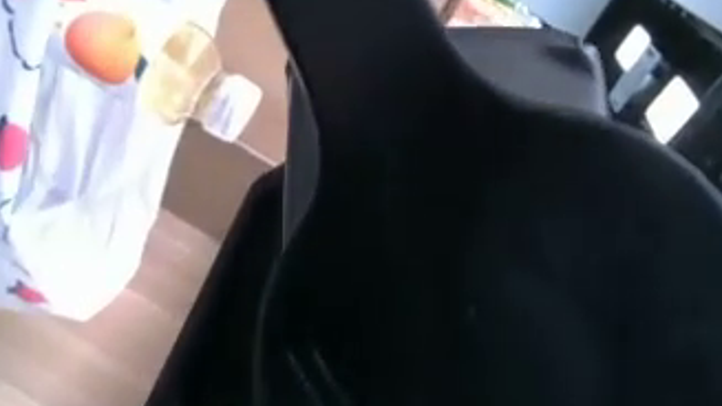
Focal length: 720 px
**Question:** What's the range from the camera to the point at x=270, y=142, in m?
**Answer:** 0.948 metres.

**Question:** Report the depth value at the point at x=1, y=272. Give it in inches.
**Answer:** 17.4 inches.

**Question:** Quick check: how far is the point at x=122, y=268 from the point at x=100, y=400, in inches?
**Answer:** 7.7 inches.

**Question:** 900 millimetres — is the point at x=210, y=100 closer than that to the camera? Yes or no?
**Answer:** Yes.

